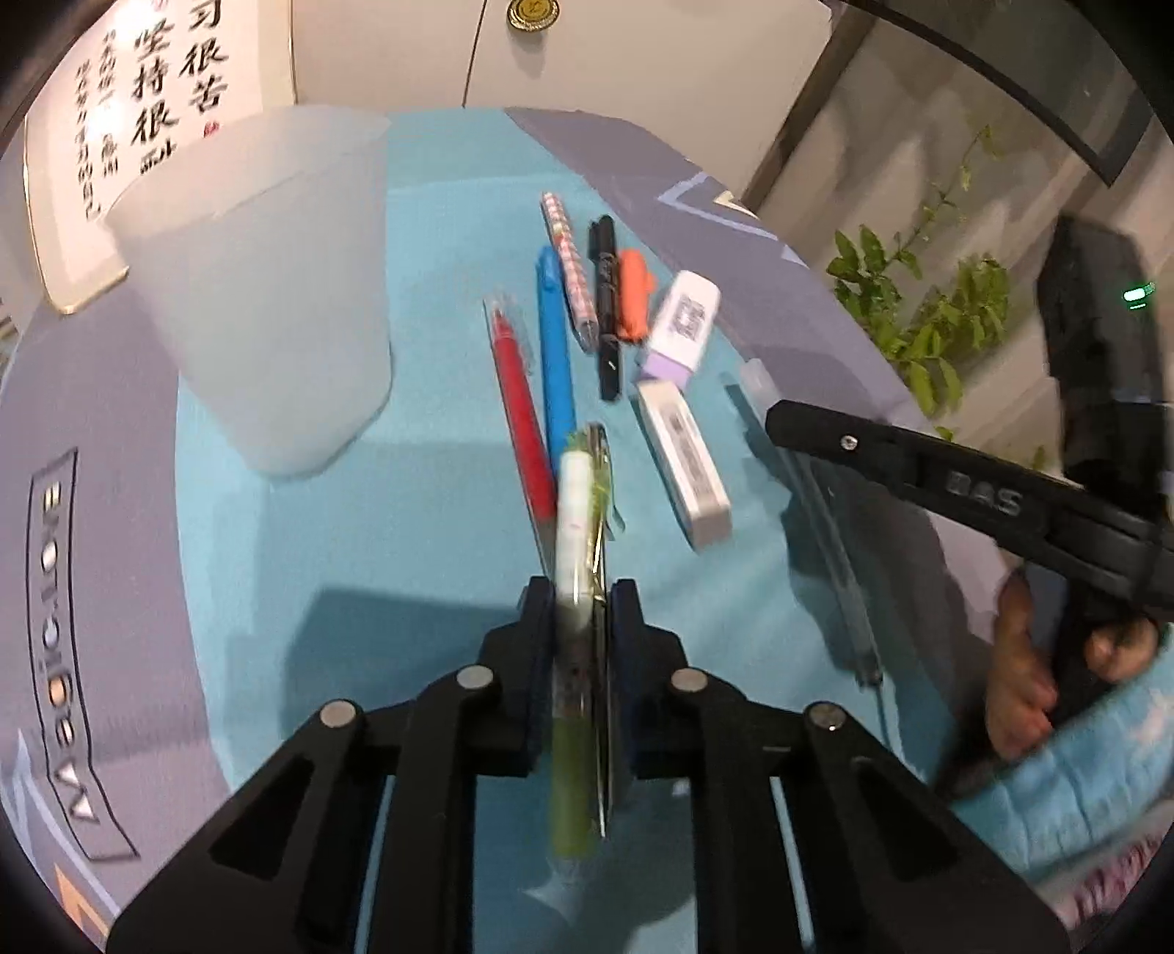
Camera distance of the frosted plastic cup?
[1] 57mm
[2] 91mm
1
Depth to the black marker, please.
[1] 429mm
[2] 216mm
2
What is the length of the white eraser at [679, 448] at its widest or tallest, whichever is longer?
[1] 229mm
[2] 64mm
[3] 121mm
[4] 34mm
2
